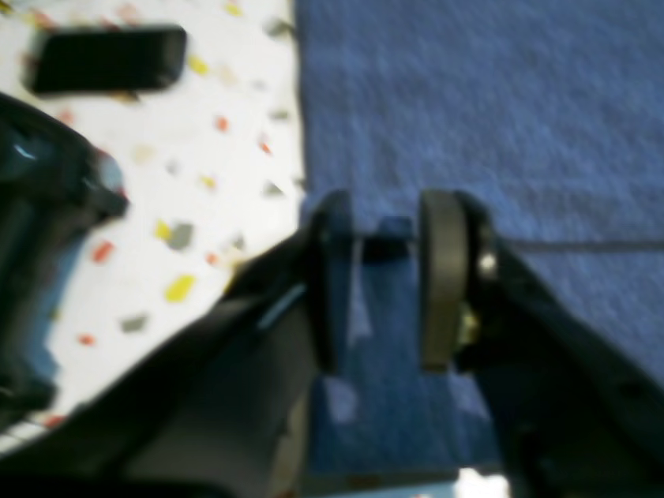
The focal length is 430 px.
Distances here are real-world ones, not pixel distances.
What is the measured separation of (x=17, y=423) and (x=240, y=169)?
0.125 m

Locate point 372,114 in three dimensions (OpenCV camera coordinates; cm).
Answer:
(1.8, -5.9, 18.9)

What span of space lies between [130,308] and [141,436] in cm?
14.1

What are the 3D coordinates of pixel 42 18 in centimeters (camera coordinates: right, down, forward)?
(-15.0, -12.2, 25.0)

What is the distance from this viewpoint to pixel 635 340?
0.136 meters

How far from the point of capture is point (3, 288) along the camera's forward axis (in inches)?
6.17

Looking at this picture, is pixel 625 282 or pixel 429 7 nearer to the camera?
pixel 625 282

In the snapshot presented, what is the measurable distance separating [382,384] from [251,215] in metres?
0.088

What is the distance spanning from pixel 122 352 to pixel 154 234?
49 millimetres

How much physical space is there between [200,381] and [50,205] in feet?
0.432

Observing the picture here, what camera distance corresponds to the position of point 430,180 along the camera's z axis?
17.4 cm

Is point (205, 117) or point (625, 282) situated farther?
point (205, 117)

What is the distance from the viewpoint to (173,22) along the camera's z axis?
23.0 cm

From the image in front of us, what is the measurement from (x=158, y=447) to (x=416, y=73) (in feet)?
0.594

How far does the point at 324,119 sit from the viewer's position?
0.194 metres

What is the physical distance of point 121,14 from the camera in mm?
239

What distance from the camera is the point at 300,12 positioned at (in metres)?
0.216

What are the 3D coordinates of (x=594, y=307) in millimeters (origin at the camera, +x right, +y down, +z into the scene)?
(95, 21, 143)

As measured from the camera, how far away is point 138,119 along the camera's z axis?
8.45 inches

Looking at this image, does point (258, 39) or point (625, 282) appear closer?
point (625, 282)

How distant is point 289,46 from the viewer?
0.211 meters
